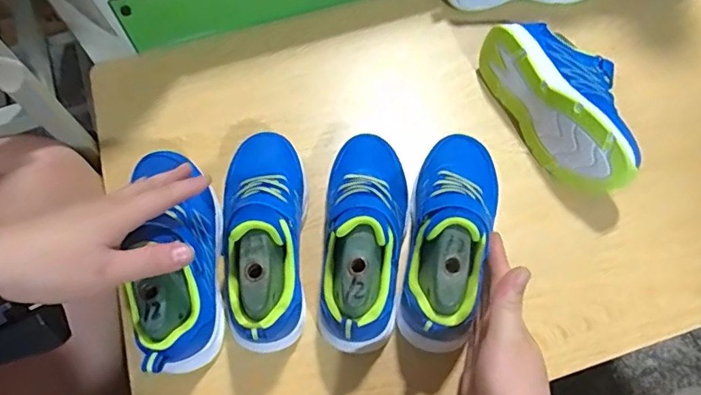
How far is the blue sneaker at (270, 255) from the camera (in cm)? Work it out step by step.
Opposite edges: (266, 131), (263, 353)
Actual size parallel to the image plane ~ 19.6 cm
Apparent size = sqrt((266 - 263)**2 + (353 - 131)**2) = 222 px
Focal length ~ 500 px
Depth = focal length * actual size / apparent size = 500 * 19.6 / 222 = 44.1 cm
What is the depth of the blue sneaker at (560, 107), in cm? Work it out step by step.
Opposite edges: (514, 23), (624, 186)
Actual size parallel to the image plane ~ 20.0 cm
Apparent size = sqrt((624 - 514)**2 + (186 - 23)**2) = 197 px
Depth = focal length * actual size / apparent size = 500 * 20.0 / 197 = 50.8 cm
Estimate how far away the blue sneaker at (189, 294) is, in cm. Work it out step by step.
Opposite edges: (168, 150), (175, 374)
Actual size parallel to the image plane ~ 19.5 cm
Apparent size = sqrt((175 - 168)**2 + (374 - 150)**2) = 224 px
Depth = focal length * actual size / apparent size = 500 * 19.5 / 224 = 43.5 cm
